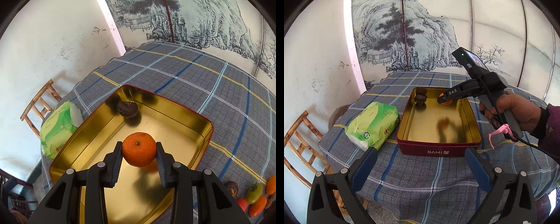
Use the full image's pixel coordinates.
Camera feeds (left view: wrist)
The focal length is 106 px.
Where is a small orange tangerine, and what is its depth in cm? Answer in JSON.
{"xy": [139, 149], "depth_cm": 10.3}
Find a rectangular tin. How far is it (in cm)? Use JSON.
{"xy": [189, 110], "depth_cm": 13.3}
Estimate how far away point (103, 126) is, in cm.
20.8
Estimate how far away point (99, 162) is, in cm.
7.8
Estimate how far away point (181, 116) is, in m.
0.159
